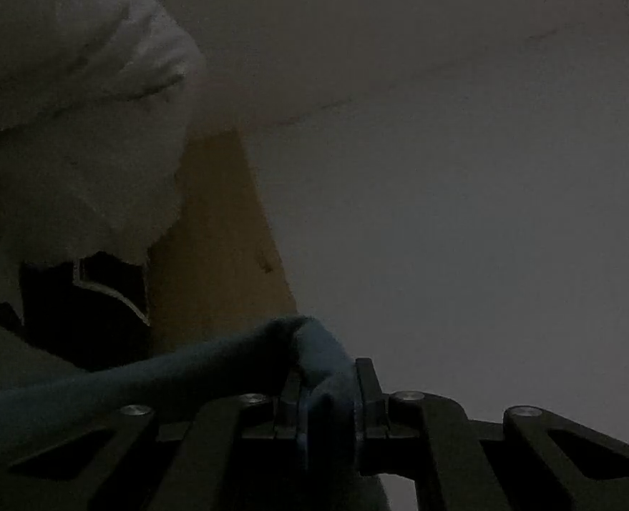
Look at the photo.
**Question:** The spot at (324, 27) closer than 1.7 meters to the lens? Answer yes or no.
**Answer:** Yes.

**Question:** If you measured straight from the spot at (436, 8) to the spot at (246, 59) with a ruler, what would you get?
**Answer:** 0.49 meters.

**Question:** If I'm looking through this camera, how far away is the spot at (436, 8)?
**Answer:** 1.21 meters.

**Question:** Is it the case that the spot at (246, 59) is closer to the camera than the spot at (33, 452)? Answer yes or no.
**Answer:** No.

